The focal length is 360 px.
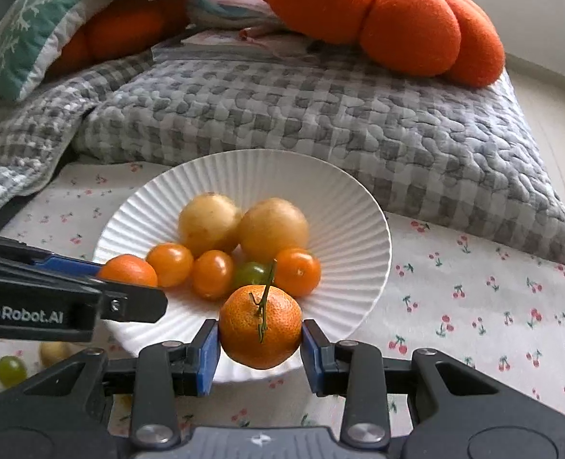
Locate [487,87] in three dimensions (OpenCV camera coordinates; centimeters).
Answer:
(26.9, -18.7, 38.8)

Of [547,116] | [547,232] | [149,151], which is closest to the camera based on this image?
[547,232]

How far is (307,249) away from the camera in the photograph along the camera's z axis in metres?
0.266

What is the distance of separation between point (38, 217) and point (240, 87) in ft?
0.882

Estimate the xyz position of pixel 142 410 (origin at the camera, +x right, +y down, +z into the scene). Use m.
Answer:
(-0.027, 0.036, 0.061)

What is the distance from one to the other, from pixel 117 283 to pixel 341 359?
0.327 ft

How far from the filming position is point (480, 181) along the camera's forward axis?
27.8cm

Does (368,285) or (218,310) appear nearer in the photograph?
(368,285)

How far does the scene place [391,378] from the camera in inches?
3.51

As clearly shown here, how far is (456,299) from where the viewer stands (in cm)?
25.0

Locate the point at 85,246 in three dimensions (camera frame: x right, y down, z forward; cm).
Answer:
(-18.7, 1.5, 30.5)

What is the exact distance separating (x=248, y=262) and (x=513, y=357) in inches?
8.37

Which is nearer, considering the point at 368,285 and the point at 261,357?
the point at 261,357

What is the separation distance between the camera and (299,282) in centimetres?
21.6

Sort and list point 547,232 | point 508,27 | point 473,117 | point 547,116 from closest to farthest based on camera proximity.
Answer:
1. point 547,232
2. point 473,117
3. point 547,116
4. point 508,27

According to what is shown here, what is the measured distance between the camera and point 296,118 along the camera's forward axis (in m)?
0.327

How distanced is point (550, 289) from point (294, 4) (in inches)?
15.00

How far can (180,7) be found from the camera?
52.6 centimetres

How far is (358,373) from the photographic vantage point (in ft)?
0.264

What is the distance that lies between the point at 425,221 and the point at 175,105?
0.908 ft

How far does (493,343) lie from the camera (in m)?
0.223

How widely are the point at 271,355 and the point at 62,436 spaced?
90mm
